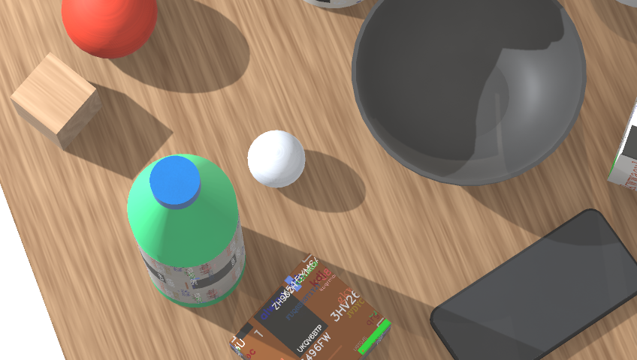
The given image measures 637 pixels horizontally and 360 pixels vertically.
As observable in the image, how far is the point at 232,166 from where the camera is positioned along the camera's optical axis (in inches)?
59.25

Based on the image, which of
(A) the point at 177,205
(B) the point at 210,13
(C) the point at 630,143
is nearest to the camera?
(A) the point at 177,205

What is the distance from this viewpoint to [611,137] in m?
1.51

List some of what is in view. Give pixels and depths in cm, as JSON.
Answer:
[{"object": "ball", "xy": [276, 159], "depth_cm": 146.5}, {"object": "bottle", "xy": [188, 229], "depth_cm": 131.1}]

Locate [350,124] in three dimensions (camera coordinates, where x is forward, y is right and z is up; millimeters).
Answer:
(1512, 22, 39)

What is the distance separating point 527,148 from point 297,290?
0.615 feet

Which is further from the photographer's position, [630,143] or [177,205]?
[630,143]

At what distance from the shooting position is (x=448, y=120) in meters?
1.51

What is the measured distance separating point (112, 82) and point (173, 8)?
6.9cm

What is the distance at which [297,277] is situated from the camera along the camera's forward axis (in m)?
1.46

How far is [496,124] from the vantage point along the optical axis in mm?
1508

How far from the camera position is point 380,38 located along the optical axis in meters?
1.49

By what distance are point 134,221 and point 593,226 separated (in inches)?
13.38

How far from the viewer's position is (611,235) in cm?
148.3

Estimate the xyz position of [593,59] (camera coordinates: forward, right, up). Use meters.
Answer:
(1.523, 0.194, 0.085)

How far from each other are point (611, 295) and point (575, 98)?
5.41 inches

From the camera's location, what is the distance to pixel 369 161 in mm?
1505
